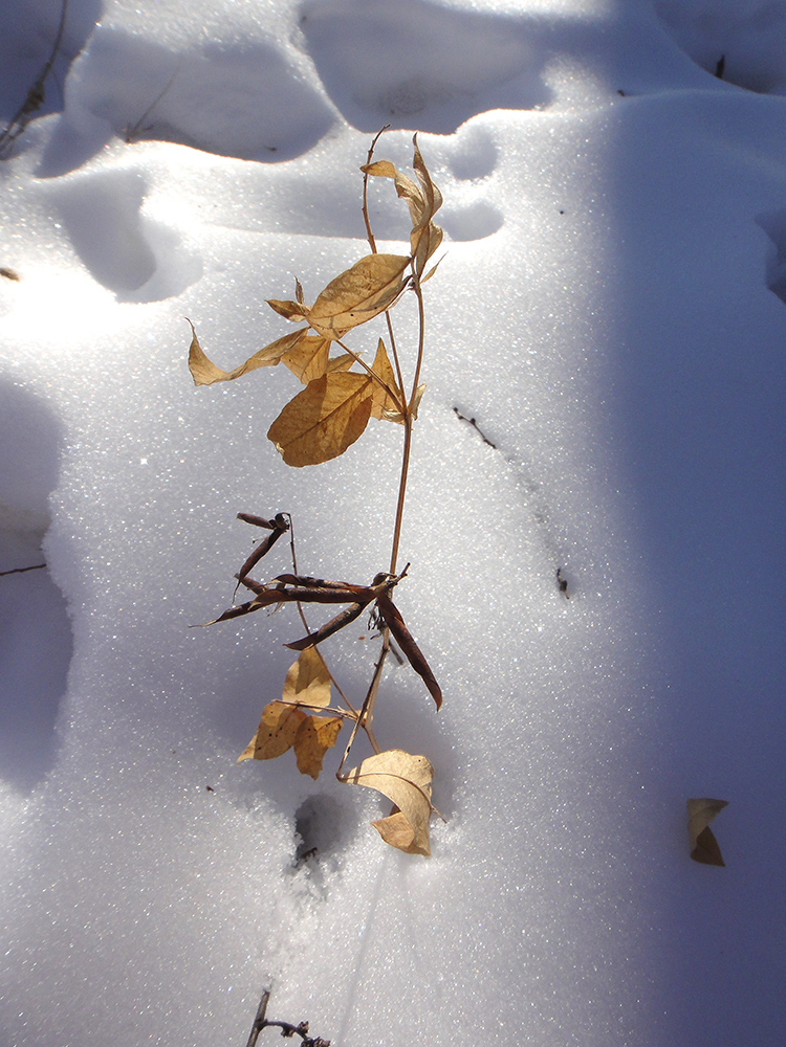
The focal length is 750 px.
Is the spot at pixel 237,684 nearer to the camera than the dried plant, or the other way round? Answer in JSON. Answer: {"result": "dried plant"}
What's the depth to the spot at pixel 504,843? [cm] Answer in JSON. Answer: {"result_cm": 30.9}
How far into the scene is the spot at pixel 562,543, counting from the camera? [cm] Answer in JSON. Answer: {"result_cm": 36.0}
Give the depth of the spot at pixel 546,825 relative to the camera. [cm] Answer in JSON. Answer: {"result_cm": 31.1}
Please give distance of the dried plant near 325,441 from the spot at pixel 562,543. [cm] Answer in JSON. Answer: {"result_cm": 15.6}
